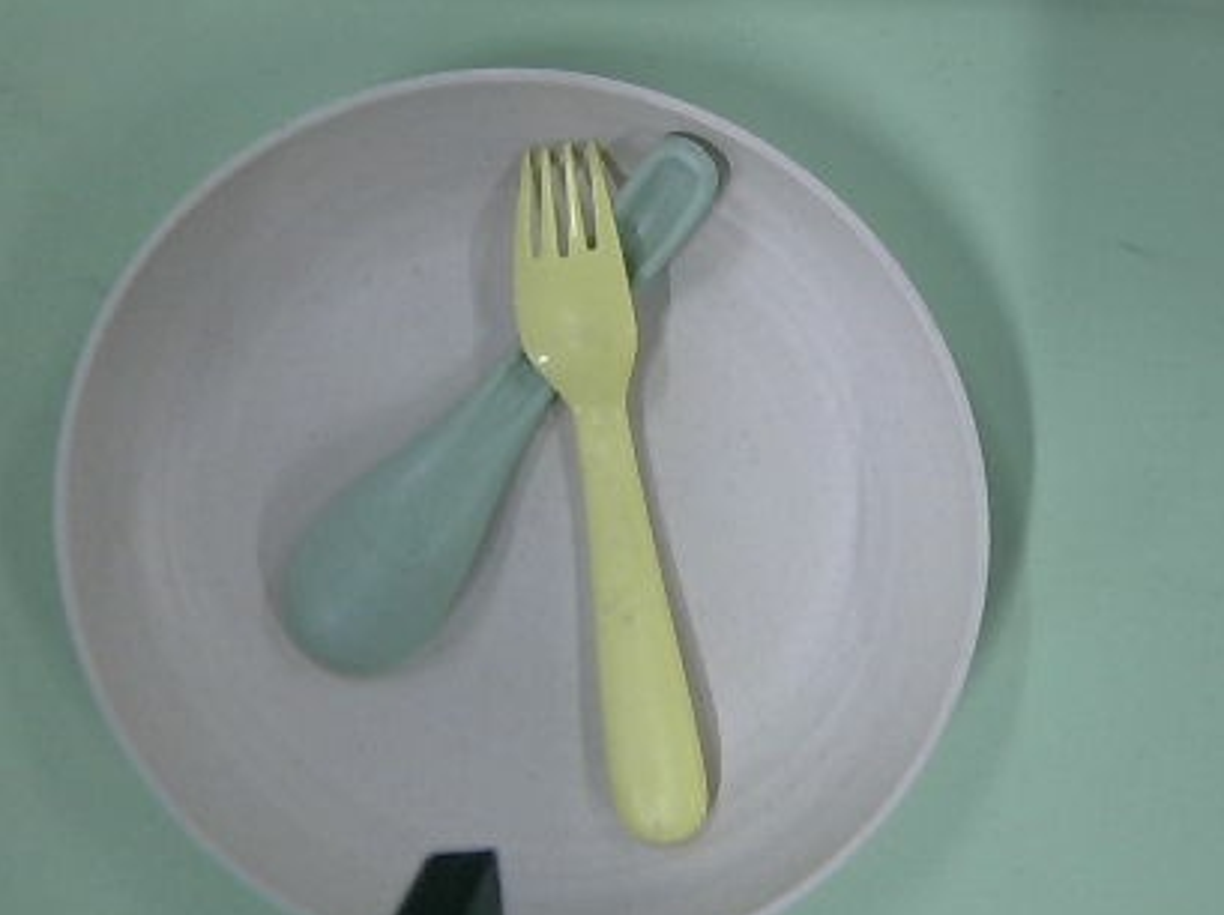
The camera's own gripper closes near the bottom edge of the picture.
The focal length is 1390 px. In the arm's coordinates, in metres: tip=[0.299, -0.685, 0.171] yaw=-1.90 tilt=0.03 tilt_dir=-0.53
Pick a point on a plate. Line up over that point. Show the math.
Plate: pixel (318, 300)
Where the gripper would land: (868, 579)
Error right in the image ≈ -0.121 m
Error up in the image ≈ 0.067 m
Image right, in the arm's axes = (cos(yaw), sin(yaw)) = (cos(-1.90), sin(-1.90)) = (-0.323, -0.946)
Image up, in the arm's axes = (-sin(yaw), cos(yaw)) = (0.946, -0.323)
Move = error right × image right + error up × image up = -0.121 × (-0.323, -0.946) + 0.067 × (0.946, -0.323) = (0.102, 0.093) m
Goal = tip + move = (0.299, -0.685) + (0.102, 0.093) = (0.401, -0.592) m
Distance to move = √(0.102² + 0.093²) = 0.138 m
Lined up already (within 0.02 m)? 0.138 ≥ 0.02, so no
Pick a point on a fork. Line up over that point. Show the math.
Fork: pixel (573, 285)
Where the gripper would land: (868, 579)
Error right in the image ≈ -0.062 m
Error up in the image ≈ 0.069 m
Image right, in the arm's axes = (cos(yaw), sin(yaw)) = (cos(-1.90), sin(-1.90)) = (-0.323, -0.946)
Image up, in the arm's axes = (-sin(yaw), cos(yaw)) = (0.946, -0.323)
Move = error right × image right + error up × image up = -0.062 × (-0.323, -0.946) + 0.069 × (0.946, -0.323) = (0.085, 0.036) m
Goal = tip + move = (0.299, -0.685) + (0.085, 0.036) = (0.384, -0.649) m
Distance to move = √(0.085² + 0.036²) = 0.092 m
Lined up already (within 0.02 m)? 0.092 ≥ 0.02, so no
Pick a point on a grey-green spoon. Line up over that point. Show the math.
Grey-green spoon: pixel (378, 569)
Where the gripper would land: (868, 579)
Error right in the image ≈ -0.112 m
Error up in the image ≈ 0.005 m
Image right, in the arm's axes = (cos(yaw), sin(yaw)) = (cos(-1.90), sin(-1.90)) = (-0.323, -0.946)
Image up, in the arm's axes = (-sin(yaw), cos(yaw)) = (0.946, -0.323)
Move = error right × image right + error up × image up = -0.112 × (-0.323, -0.946) + 0.005 × (0.946, -0.323) = (0.041, 0.104) m
Goal = tip + move = (0.299, -0.685) + (0.041, 0.104) = (0.340, -0.581) m
Distance to move = √(0.041² + 0.104²) = 0.112 m
Lined up already (within 0.02 m)? 0.112 ≥ 0.02, so no
